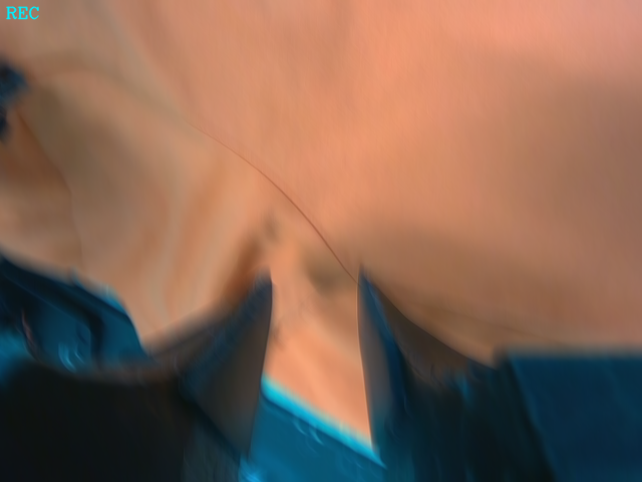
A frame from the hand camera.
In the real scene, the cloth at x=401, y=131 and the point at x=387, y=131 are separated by 0.005 m, point to point.
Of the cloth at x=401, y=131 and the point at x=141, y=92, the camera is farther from the point at x=141, y=92.
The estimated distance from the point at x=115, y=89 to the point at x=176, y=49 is 0.041 m.
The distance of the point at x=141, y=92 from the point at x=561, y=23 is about 0.164 m.
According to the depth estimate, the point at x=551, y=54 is 0.118 m from the camera.
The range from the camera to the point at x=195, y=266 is 0.193 m.
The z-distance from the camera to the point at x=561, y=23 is 0.115 m.
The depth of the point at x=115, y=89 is 0.181 m.
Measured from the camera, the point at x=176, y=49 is 0.162 m away.
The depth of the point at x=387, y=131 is 0.146 m.
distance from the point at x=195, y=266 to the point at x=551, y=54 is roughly 0.168 m
